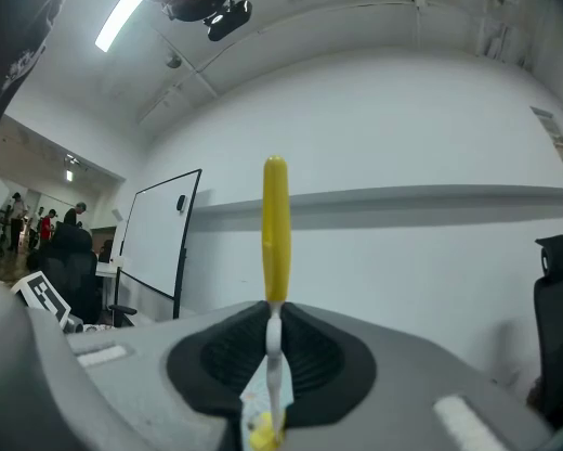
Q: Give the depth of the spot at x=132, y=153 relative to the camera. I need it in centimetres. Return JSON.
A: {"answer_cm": 206.9}
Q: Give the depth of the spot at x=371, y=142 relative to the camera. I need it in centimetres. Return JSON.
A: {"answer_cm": 85.6}
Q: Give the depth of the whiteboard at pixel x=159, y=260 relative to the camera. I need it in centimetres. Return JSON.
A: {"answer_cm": 108.5}
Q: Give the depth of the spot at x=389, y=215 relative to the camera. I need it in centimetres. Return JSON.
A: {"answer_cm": 86.9}
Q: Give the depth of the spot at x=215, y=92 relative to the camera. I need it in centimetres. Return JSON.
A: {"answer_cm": 175.0}
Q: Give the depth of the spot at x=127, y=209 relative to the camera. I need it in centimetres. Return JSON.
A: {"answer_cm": 204.9}
